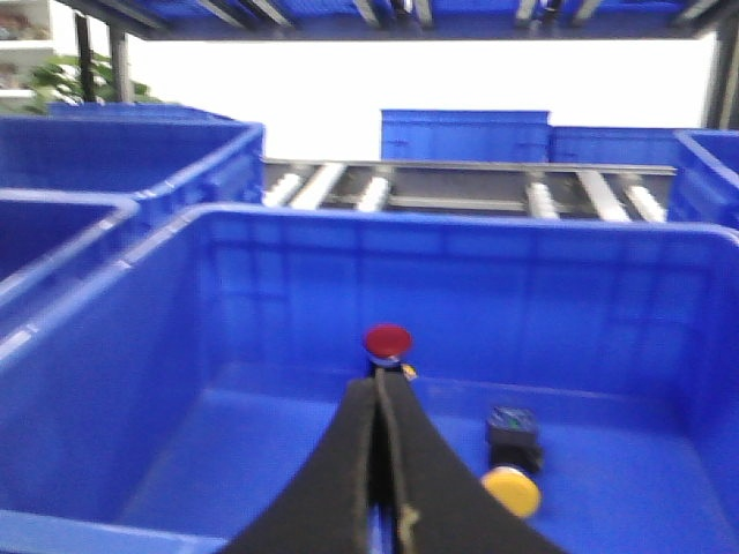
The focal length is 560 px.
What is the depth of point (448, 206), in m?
1.070
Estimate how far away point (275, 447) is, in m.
0.430
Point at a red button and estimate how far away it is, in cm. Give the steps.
Position in the image: (386, 341)
Endpoints: (365, 340), (411, 340)
Size in pixels = 411 − 365 = 46 px
True size ≈ 3.5 cm
Depth = focal length × true size / size in pixels = 560 × 3.5 / 46 = 42.6 cm
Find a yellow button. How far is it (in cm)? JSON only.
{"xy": [506, 484], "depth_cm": 35.8}
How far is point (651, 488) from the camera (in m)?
0.390
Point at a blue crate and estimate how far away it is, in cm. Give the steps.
Position in the image: (413, 133)
Endpoints: (382, 135), (548, 136)
Size in pixels = √((548 − 382)² + (136 − 135)²) = 166 px
True size ≈ 34.0 cm
Depth = focal length × true size / size in pixels = 560 × 34.0 / 166 = 114.7 cm
